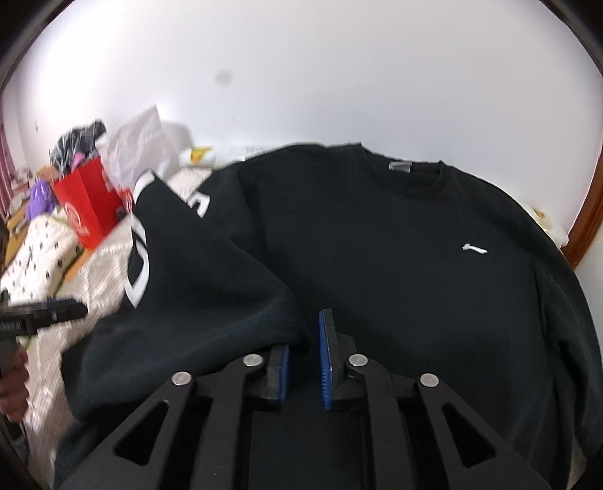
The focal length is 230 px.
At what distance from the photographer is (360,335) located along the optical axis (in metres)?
0.20

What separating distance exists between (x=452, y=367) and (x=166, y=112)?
0.74 metres

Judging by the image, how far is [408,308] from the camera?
0.719 ft

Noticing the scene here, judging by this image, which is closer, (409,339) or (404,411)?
(404,411)

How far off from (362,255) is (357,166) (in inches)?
7.23

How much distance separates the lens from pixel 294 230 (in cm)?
30.3

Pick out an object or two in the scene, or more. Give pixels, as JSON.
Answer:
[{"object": "red bag", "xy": [88, 204]}]

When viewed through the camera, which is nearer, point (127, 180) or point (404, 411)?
point (404, 411)

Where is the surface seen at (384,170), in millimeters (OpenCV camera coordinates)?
(140, -147, 385)

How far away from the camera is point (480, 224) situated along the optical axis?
31.2 cm

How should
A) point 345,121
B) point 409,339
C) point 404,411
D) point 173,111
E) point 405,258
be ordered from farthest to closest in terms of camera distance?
1. point 173,111
2. point 345,121
3. point 405,258
4. point 409,339
5. point 404,411

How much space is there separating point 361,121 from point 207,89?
0.34m

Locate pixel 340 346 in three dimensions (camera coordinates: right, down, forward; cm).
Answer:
(1.4, 3.8, 8.9)

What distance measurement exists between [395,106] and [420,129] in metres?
0.06

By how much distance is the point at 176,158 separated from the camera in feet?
1.52

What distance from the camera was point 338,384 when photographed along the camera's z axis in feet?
0.23

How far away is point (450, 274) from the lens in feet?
0.83

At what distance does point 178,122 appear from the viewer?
1.516 feet
